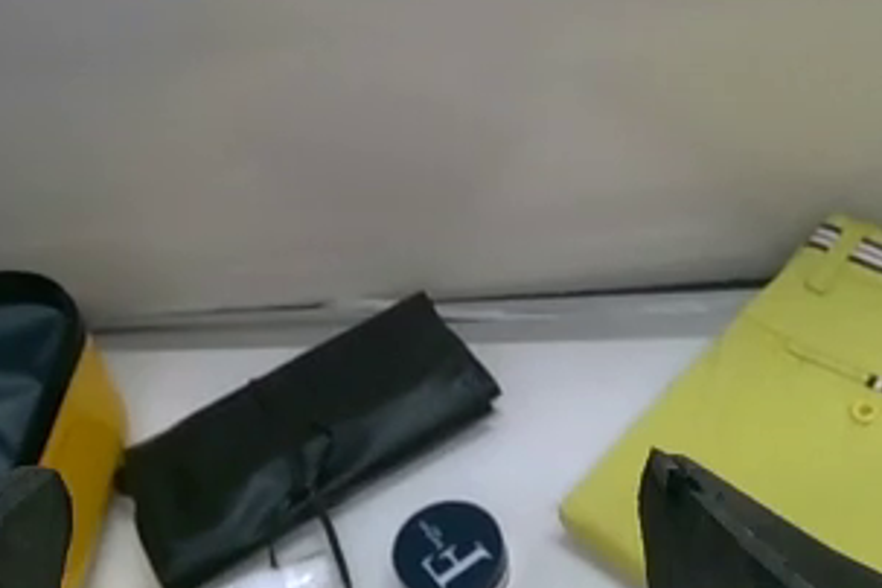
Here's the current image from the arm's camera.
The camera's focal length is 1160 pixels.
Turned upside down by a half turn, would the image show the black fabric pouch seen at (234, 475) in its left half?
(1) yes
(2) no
2
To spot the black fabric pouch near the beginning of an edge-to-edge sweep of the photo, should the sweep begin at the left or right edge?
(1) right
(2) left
2
